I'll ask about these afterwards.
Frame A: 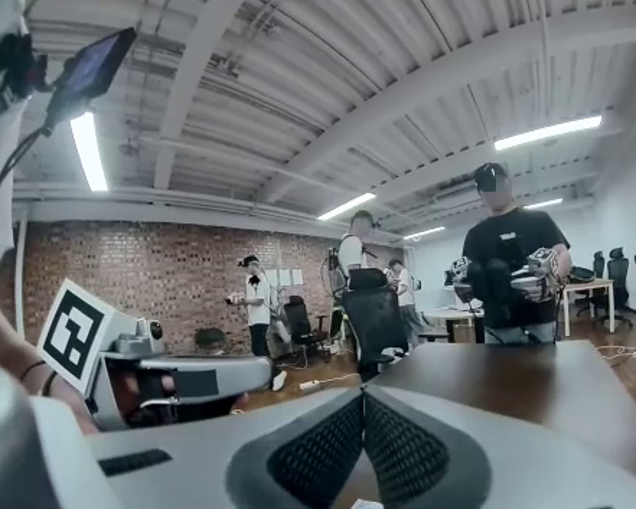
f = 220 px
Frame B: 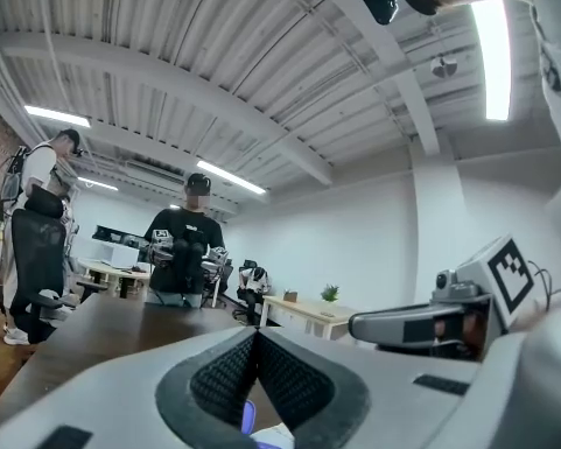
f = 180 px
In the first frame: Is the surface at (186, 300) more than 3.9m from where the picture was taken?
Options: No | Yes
No
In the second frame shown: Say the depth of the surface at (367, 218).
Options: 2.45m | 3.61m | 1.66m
2.45m
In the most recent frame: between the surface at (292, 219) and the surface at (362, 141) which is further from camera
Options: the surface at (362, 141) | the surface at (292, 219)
the surface at (292, 219)
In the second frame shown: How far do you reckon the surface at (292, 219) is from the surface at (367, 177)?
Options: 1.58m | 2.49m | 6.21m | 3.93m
1.58m
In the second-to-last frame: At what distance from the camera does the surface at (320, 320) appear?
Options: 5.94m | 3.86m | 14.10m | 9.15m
3.86m
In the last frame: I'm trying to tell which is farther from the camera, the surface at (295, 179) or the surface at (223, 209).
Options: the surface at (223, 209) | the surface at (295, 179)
the surface at (223, 209)
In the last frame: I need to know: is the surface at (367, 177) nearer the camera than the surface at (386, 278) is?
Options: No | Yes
No
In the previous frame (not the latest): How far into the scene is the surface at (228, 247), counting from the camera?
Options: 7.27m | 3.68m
3.68m
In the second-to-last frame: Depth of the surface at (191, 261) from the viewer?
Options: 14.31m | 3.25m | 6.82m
3.25m
